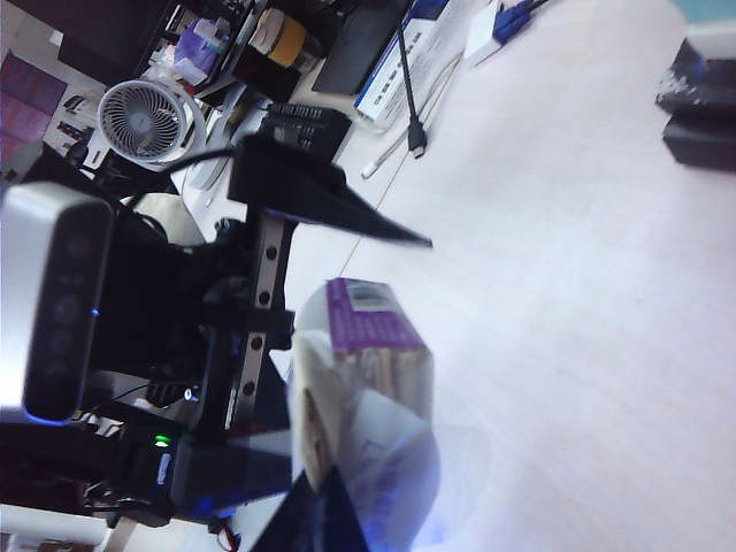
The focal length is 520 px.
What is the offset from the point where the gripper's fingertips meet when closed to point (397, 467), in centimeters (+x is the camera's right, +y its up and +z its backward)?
(1.3, 0.0, -0.4)

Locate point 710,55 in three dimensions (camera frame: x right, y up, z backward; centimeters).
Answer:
(16.6, 10.8, -25.9)

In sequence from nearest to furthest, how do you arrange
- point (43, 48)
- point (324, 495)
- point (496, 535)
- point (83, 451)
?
point (324, 495) → point (496, 535) → point (83, 451) → point (43, 48)

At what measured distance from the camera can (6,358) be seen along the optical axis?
15.1cm

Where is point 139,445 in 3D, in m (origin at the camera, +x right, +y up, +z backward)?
(-0.225, -0.164, -0.503)

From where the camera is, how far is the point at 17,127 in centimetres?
389.1

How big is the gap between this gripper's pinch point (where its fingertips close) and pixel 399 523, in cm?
2.1

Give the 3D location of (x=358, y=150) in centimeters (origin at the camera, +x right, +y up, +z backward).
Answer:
(-2.2, 16.6, -69.9)

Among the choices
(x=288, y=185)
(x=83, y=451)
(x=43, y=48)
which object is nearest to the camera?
(x=288, y=185)

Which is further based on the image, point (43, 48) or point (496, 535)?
point (43, 48)

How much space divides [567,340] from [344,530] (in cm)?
27.2

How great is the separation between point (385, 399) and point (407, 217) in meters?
0.44

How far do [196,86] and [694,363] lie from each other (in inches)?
55.56

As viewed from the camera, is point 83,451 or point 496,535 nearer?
point 496,535

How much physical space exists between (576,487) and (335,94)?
2.391 ft

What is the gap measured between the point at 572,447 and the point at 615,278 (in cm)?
10.2

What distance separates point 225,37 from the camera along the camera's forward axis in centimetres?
116.5

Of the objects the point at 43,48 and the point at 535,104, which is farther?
the point at 43,48

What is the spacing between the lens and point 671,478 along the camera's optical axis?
247mm

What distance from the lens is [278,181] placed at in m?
0.21

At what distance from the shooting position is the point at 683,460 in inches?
9.68

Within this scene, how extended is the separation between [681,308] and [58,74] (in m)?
4.57

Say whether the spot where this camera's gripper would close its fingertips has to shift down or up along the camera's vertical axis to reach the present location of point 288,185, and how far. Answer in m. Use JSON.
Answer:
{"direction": "up", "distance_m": 0.073}

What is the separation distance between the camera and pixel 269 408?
227 millimetres

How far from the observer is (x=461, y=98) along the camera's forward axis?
0.54m

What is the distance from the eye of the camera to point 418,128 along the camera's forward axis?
0.56 metres

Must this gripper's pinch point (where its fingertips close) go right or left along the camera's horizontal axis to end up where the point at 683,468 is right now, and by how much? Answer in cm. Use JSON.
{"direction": "right", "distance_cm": 15.3}
